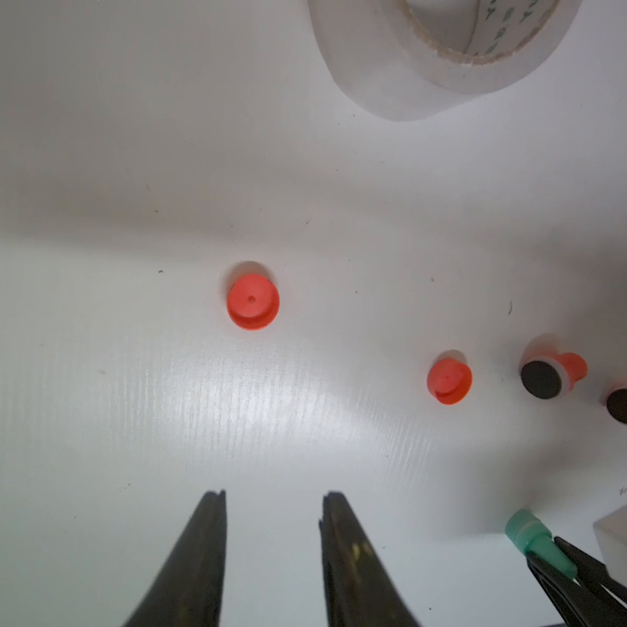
The camera is staying still. Which way should the tape roll at 420,55 move so it's centred from side to side in the photo?
Left.

Relative position in the image: is the tape roll at 420,55 right or left of the red cap at 253,297?
Right.

Is the red cap at 253,297 wider than what fits between fingers that open to 1cm? Yes or no?
Yes.

On screen, must the tape roll at 420,55 move down or up to reach the red cap at 253,297?
Down.

